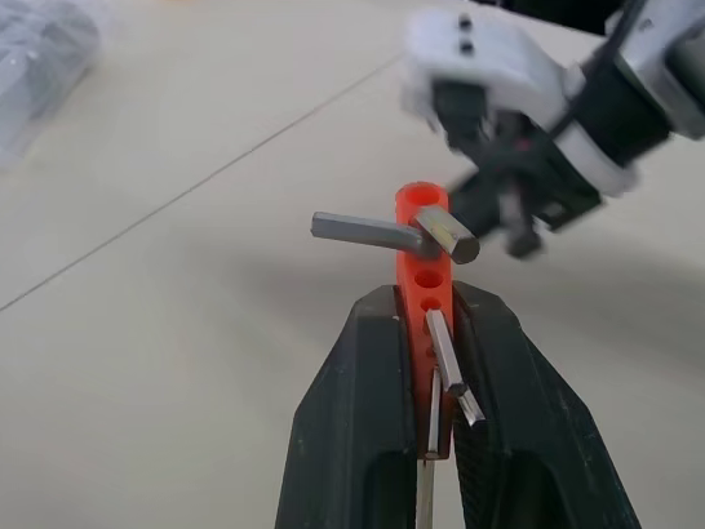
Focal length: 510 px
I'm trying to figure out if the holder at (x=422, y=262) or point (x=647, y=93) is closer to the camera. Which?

Looks like the holder at (x=422, y=262).

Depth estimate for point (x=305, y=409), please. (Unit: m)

0.065 meters.

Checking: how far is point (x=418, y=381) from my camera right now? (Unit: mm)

About 75 millimeters.

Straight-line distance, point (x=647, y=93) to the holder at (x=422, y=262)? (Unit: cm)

Around 14.9 centimeters, point to point.

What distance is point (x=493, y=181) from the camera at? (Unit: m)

About 0.213 meters.

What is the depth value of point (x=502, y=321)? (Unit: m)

Its depth is about 0.076 meters.

